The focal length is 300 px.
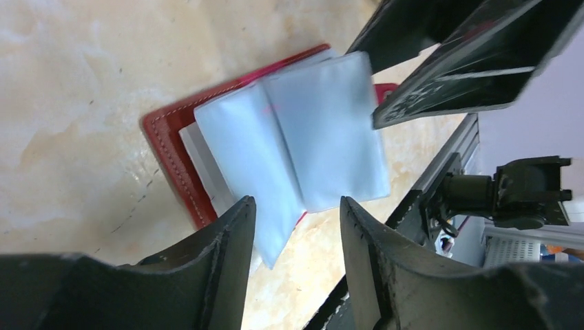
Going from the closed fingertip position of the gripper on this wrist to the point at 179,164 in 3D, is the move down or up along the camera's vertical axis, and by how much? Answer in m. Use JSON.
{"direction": "up", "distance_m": 0.020}

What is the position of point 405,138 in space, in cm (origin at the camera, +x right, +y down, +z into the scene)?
(13.3, -3.3, 36.4)

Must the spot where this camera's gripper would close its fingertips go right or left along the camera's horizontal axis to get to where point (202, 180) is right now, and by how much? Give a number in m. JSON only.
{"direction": "left", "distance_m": 0.048}

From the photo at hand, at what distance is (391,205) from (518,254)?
1.882ft

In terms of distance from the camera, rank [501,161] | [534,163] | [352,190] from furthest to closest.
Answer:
[501,161]
[534,163]
[352,190]

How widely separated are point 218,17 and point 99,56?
0.067 m

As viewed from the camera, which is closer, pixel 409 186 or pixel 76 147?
pixel 76 147

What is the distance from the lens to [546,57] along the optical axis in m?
0.136

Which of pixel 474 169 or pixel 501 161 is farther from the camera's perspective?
pixel 501 161

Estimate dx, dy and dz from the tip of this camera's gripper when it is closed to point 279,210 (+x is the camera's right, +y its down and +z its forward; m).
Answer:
(-0.010, 0.007, 0.024)

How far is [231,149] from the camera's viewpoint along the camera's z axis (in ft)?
0.486

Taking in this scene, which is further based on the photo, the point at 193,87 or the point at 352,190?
the point at 352,190

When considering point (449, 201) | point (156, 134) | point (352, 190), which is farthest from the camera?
point (449, 201)

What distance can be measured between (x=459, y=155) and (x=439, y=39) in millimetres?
418

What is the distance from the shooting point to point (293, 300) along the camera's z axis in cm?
21.2

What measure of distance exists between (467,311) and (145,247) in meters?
0.131

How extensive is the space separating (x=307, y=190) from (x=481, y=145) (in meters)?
0.683

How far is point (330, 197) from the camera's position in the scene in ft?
0.611

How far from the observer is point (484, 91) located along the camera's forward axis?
0.161 metres

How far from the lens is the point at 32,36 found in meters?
0.104

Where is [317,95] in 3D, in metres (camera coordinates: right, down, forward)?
(0.011, -0.038, 0.162)

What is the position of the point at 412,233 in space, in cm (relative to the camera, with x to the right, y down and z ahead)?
(15.0, 8.8, 38.3)

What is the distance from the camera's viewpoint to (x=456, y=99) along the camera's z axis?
0.160 metres

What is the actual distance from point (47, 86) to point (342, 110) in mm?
129

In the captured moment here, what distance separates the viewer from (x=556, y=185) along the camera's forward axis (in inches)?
13.76

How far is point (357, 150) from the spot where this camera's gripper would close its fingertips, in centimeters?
5.2

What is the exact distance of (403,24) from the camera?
162mm
